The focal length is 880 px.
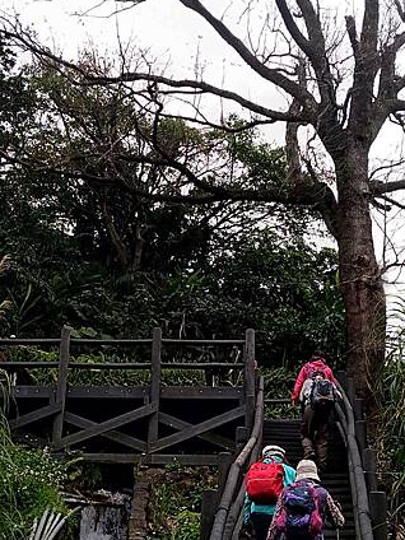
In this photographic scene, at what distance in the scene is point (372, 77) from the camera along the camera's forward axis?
12630mm

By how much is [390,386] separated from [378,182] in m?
4.97

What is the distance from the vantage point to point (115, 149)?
1250cm

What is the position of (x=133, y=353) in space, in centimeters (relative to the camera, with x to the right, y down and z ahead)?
(-123, 147, 1560)

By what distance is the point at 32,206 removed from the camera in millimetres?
17434

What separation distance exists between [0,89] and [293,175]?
6.49 metres

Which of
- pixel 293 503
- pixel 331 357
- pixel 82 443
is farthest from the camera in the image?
pixel 331 357

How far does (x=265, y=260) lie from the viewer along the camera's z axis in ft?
59.9

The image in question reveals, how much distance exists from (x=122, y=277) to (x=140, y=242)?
1246 millimetres

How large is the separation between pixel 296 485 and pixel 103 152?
774cm

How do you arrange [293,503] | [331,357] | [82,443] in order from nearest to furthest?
1. [293,503]
2. [82,443]
3. [331,357]

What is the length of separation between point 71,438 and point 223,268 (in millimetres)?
8157

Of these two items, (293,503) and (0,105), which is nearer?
(293,503)

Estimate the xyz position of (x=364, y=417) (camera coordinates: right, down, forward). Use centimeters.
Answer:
(189, 171, 1028)

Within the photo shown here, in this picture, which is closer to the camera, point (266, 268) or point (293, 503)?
point (293, 503)

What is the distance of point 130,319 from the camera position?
54.2 feet

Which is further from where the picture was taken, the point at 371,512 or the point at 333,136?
the point at 333,136

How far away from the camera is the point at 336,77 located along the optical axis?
1175 centimetres

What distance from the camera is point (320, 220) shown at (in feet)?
64.1

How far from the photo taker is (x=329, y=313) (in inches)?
659

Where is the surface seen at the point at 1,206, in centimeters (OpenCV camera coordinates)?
(-378, -119, 1664)

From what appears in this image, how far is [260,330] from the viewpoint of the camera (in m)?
16.8

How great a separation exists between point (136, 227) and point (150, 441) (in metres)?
7.98
